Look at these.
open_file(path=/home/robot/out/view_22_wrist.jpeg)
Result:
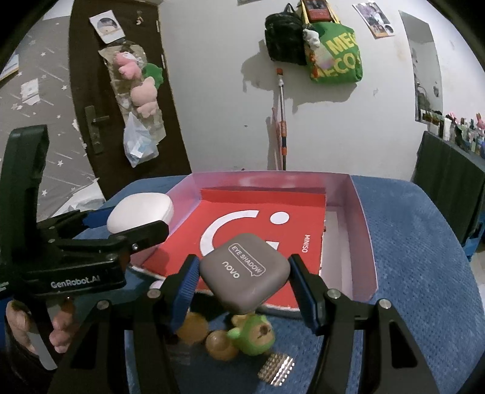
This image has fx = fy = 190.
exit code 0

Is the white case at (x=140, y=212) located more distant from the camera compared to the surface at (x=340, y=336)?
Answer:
Yes
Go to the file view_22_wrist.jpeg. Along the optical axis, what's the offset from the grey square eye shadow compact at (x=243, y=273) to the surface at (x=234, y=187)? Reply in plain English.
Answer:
26.0cm behind.
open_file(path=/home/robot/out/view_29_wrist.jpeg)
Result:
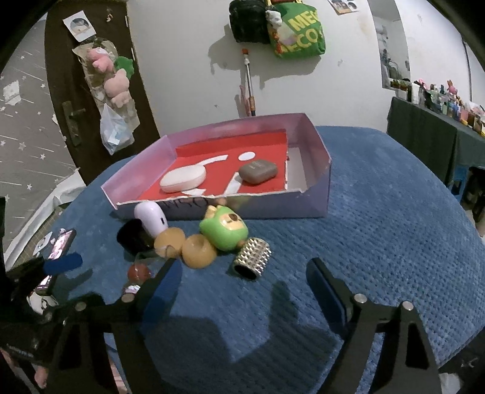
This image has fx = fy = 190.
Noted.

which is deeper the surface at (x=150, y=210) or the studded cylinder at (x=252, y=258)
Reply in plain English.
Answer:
I think the surface at (x=150, y=210).
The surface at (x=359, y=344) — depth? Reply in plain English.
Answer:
Approximately 4.2cm.
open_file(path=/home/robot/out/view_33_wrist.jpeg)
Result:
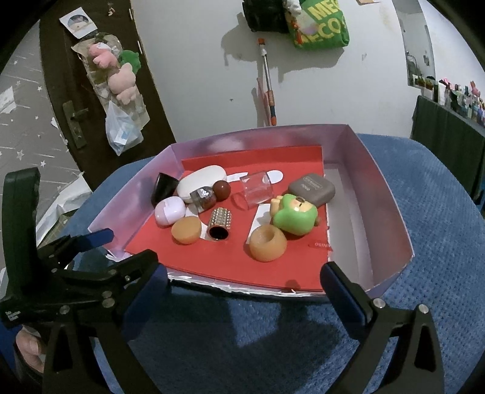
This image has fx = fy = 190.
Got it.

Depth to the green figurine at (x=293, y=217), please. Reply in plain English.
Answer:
Roughly 16.2cm.
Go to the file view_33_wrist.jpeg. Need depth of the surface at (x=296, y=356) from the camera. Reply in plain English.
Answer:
Somewhere near 10.2cm.
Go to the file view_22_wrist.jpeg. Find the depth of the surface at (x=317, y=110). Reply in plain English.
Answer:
Approximately 96.9cm.
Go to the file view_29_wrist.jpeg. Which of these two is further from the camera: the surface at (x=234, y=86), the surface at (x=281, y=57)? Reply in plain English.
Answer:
The surface at (x=234, y=86) is farther.
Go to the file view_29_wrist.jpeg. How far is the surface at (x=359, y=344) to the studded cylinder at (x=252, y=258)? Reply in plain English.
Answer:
My estimate is 11.0cm.
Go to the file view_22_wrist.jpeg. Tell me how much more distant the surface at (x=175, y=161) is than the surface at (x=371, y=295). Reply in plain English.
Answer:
Around 119.4cm deeper.
